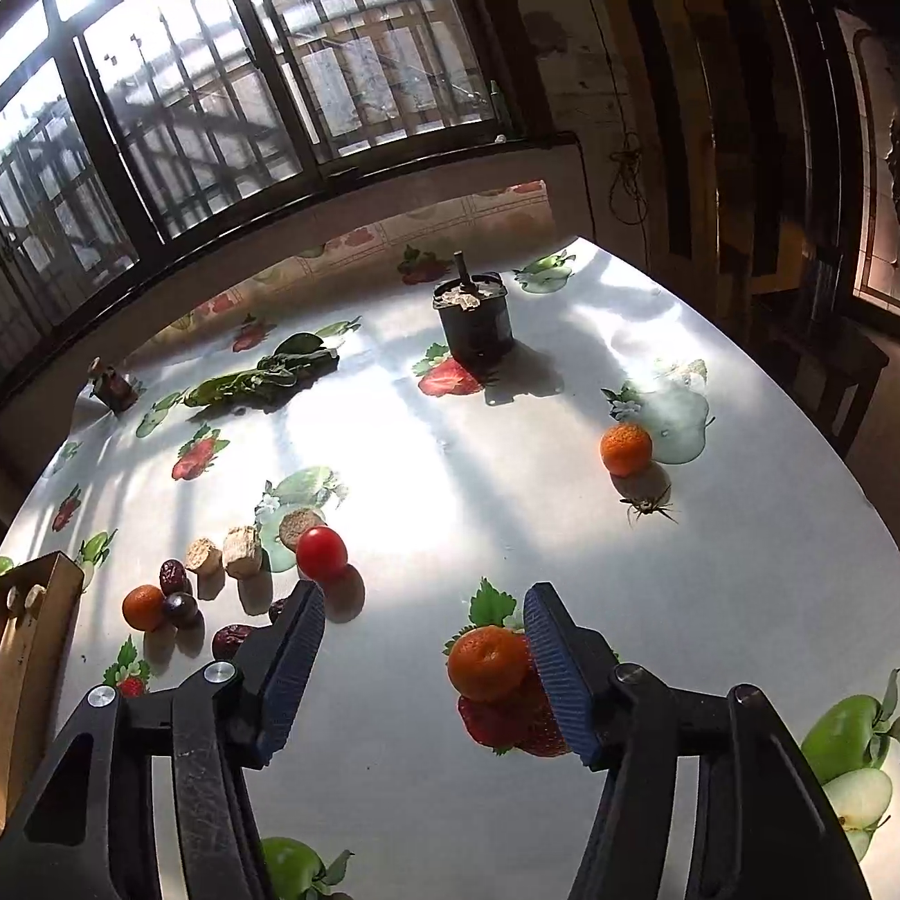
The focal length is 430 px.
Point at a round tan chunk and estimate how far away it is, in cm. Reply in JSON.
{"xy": [295, 523], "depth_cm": 25.2}
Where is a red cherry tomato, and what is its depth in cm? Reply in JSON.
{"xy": [322, 554], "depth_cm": 22.5}
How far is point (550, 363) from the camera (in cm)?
31.9
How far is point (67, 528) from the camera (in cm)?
39.2
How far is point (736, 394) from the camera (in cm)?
20.2
